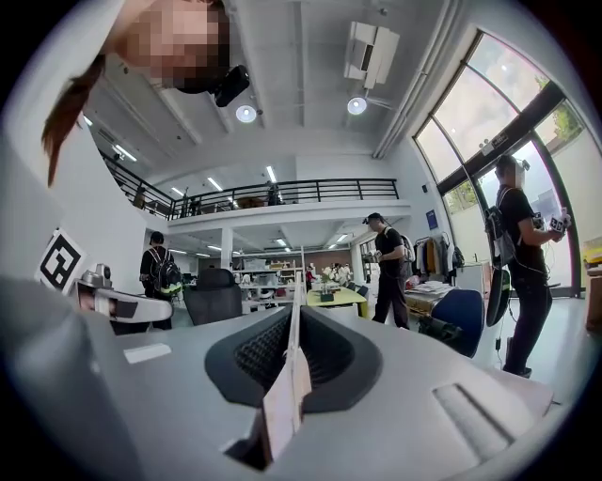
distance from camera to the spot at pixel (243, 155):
173.3 in
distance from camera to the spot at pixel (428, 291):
75.2 in
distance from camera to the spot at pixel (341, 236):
214.7 in
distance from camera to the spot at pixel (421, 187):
117.7 in
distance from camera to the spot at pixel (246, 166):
217.5 in
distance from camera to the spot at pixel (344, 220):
149.5 in
